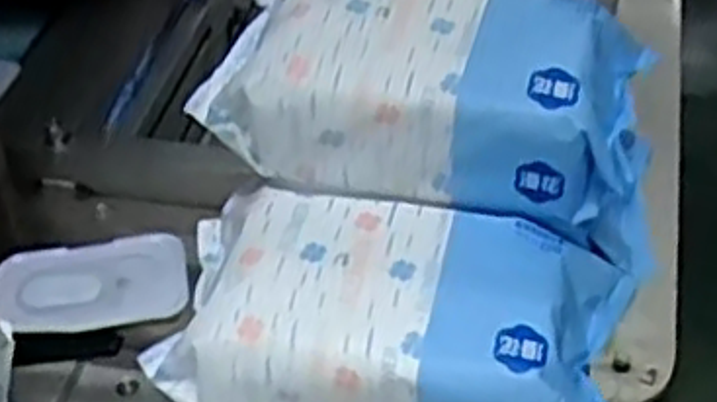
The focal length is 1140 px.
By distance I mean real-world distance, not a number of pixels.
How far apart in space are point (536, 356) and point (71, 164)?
0.339 meters

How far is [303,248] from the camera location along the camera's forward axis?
47.0 cm

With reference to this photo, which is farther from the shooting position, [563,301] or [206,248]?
[206,248]

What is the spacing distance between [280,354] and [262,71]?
11.8 cm

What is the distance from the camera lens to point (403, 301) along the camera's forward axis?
0.446m

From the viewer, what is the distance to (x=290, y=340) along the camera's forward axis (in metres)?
0.440

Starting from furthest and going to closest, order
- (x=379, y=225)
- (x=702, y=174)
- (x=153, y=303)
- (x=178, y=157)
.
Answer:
(x=702, y=174), (x=178, y=157), (x=153, y=303), (x=379, y=225)

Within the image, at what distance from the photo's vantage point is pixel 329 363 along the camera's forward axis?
0.435m

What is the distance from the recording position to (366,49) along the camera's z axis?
1.563 ft

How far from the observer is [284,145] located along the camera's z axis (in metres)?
0.485

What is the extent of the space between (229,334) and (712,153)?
1.708 metres

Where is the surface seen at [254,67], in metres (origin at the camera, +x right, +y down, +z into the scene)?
(-0.043, -0.055, 0.476)

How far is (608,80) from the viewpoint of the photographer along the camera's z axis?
49.4 cm

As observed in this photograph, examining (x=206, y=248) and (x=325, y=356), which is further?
(x=206, y=248)

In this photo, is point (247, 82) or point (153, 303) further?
point (153, 303)

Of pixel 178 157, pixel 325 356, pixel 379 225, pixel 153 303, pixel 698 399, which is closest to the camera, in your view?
pixel 325 356

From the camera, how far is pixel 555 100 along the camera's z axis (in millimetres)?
449

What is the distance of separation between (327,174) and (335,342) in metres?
0.090

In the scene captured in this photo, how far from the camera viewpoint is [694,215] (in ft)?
6.470

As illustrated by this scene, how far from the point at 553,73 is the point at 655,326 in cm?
123.6

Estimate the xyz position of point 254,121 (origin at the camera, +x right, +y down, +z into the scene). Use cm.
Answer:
(-4.3, -3.3, 48.5)

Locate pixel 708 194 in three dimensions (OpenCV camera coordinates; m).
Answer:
(0.617, -0.012, 1.977)

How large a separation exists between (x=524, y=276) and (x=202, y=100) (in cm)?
15.6
